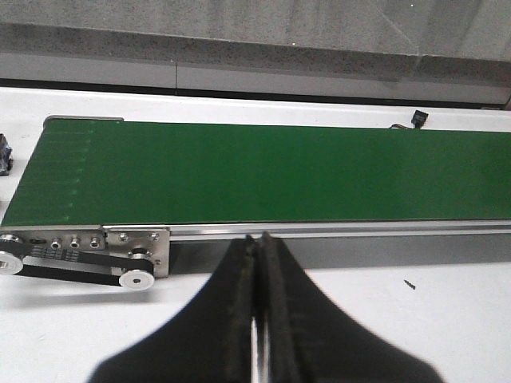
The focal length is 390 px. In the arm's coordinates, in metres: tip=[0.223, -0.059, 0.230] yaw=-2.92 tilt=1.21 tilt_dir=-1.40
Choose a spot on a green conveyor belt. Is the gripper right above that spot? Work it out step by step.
Green conveyor belt: at (263, 171)
Where the gripper would land: below the image
Error right in the image: about 0.034 m
Error up in the image: about 0.238 m
Image right, in the arm's axes = (cos(yaw), sin(yaw)) = (cos(-2.92), sin(-2.92)) = (-0.976, -0.220)
Image up, in the arm's axes = (-sin(yaw), cos(yaw)) = (0.220, -0.976)
Move = error right * image right + error up * image up = 0.034 * (-0.976, -0.220) + 0.238 * (0.220, -0.976) = (0.019, -0.240) m
Goal = tip + move = (0.223, -0.059) + (0.019, -0.240) = (0.242, -0.299) m
Length of the move = sqrt(0.019^2 + (-0.240)^2) = 0.241 m
Lined up (within 0.02 m)? 0.241 >= 0.02, so no
